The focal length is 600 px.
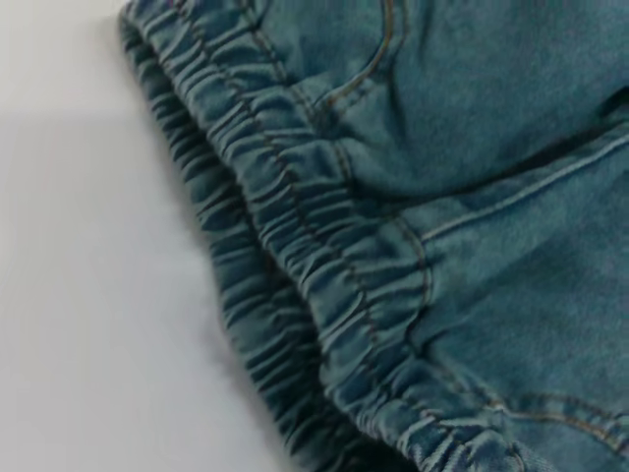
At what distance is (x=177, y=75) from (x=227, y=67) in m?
0.019

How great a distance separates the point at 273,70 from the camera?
239 mm

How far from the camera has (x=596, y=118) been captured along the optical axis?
0.270 m

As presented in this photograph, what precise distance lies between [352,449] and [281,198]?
95mm

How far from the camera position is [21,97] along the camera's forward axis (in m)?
0.223

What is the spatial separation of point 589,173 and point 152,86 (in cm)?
18.4

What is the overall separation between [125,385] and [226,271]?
0.053 m

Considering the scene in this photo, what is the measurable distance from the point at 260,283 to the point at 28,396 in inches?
3.41

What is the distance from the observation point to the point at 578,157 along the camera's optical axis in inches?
10.21

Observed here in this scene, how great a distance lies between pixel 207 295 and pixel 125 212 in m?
0.043

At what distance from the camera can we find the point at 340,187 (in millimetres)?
229

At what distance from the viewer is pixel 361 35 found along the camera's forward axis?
26.0cm

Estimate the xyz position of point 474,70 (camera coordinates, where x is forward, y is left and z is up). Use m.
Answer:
(0.267, -0.073, 0.075)

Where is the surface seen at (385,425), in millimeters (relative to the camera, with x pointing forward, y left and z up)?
(211, -27, -65)

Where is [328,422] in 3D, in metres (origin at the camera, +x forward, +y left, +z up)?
(0.221, -0.007, -0.067)

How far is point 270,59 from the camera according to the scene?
0.239 meters

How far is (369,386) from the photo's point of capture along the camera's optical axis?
8.49 inches

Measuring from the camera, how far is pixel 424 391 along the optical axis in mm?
219

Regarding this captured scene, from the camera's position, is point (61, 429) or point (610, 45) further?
point (610, 45)
